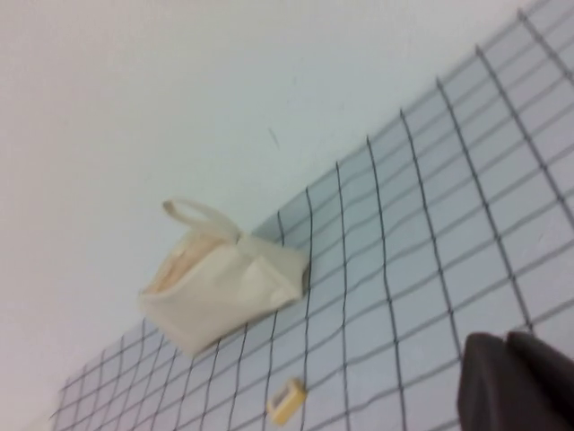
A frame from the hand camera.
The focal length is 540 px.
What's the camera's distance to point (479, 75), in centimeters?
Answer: Point (479, 75) sits about 55.2 cm away.
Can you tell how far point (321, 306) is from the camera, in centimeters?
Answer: 52.6 cm from the camera.
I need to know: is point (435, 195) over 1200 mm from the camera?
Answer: No.
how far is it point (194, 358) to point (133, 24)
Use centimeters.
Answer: I'd say 38.2 cm.
